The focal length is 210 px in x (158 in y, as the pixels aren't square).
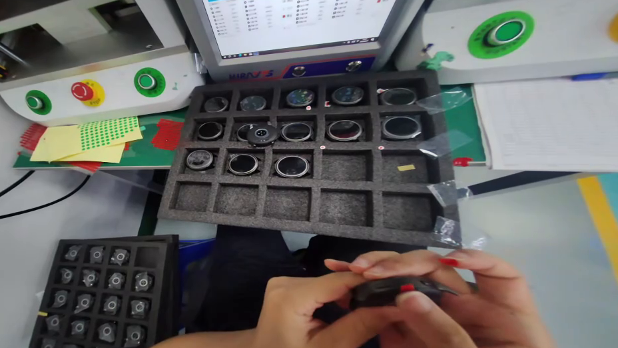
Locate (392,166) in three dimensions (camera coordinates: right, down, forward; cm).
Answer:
(9.9, -1.0, 33.3)

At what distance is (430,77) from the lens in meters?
0.379

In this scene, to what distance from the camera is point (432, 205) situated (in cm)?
31.4

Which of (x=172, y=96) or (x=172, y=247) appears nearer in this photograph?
(x=172, y=96)

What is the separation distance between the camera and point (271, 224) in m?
0.263

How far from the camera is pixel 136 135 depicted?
1.118ft

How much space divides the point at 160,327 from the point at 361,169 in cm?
55.8

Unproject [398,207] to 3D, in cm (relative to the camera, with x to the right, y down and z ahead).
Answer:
(10.1, 5.6, 30.8)

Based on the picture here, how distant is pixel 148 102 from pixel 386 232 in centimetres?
45.6

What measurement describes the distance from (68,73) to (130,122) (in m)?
0.142

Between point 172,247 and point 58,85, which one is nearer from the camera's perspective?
point 58,85

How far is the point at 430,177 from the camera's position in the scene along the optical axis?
32.7 centimetres

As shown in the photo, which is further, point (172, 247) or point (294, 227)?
point (172, 247)

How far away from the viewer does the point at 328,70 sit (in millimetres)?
387

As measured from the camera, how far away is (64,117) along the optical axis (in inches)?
12.30

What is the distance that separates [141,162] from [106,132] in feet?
0.925

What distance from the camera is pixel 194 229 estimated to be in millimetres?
956

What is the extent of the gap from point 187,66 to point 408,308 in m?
0.454

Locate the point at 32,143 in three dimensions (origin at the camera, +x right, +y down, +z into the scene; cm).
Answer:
(-59.3, -10.1, 30.9)

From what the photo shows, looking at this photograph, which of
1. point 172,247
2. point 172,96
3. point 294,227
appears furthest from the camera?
point 172,247

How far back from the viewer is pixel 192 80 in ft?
1.130

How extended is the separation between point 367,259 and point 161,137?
0.404 metres

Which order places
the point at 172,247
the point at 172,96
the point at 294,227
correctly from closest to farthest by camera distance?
the point at 294,227, the point at 172,96, the point at 172,247
